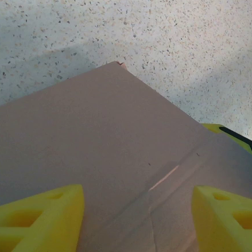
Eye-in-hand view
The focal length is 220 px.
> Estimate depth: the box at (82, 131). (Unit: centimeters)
Approximately 14.5 centimetres.
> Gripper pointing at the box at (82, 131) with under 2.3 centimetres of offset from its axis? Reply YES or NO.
NO.
